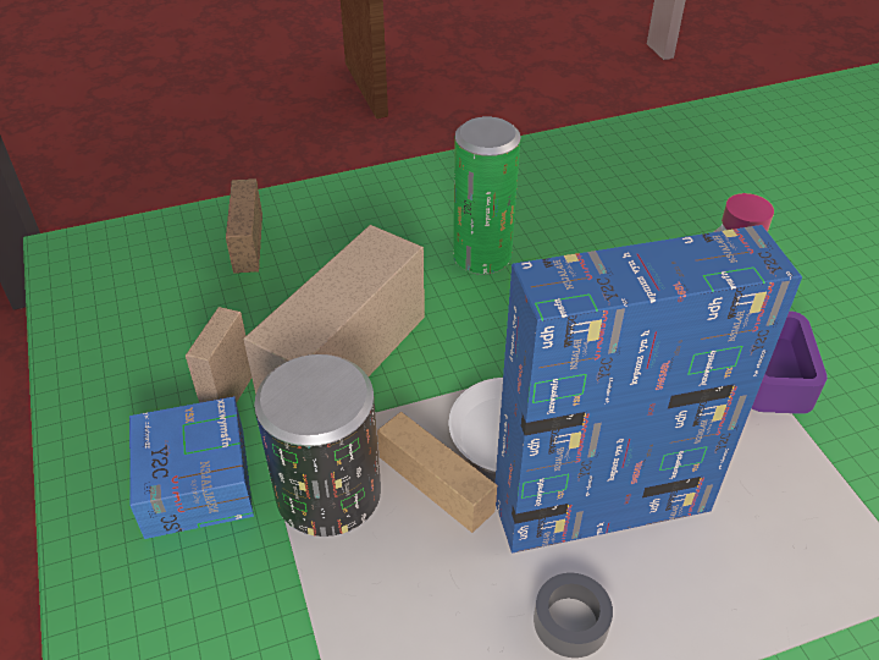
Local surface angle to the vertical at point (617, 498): 0 degrees
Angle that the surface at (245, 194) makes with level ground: 0 degrees
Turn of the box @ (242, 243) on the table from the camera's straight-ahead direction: 6 degrees
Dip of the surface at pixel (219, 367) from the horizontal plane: 90 degrees
